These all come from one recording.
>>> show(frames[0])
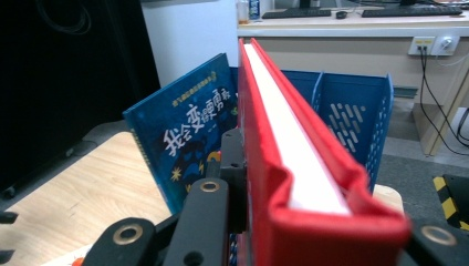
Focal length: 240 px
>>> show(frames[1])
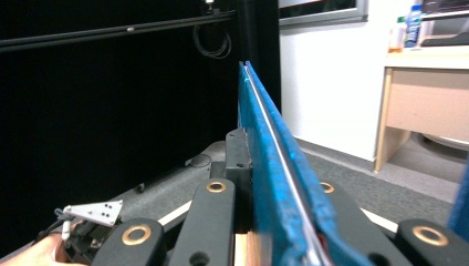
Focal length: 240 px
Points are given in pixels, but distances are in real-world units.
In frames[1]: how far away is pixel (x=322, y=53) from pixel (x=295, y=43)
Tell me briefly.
Around 0.216 m.
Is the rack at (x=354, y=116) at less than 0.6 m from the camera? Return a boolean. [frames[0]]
True
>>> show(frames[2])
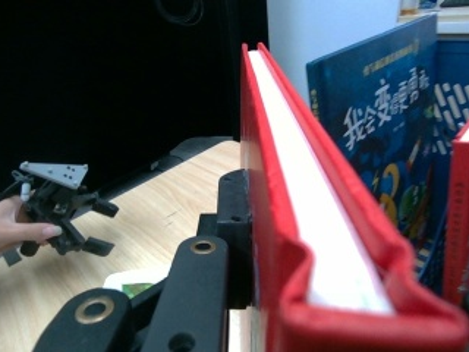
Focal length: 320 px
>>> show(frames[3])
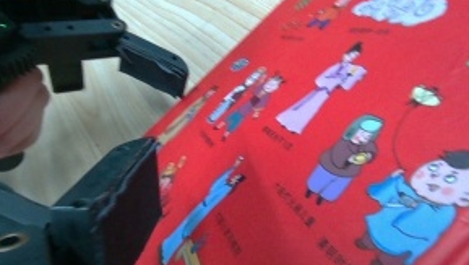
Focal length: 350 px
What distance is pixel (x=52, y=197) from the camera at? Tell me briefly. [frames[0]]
0.570 m.
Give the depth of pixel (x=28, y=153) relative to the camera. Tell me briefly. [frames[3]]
Estimated at 0.287 m.
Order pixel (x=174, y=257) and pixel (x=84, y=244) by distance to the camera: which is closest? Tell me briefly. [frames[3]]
Should be pixel (x=84, y=244).
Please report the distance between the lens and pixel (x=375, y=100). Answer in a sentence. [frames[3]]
It's about 0.080 m away.
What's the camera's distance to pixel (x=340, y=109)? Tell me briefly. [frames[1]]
Looks like 1.572 m.
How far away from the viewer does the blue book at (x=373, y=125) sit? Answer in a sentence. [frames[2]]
The depth is 0.277 m.
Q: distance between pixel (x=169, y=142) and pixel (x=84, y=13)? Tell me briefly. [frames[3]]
About 0.105 m, straight-line.
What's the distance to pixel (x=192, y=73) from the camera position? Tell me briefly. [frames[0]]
0.322 m or so.
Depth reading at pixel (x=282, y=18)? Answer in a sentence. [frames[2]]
The camera is 1.725 m from pixel (x=282, y=18).
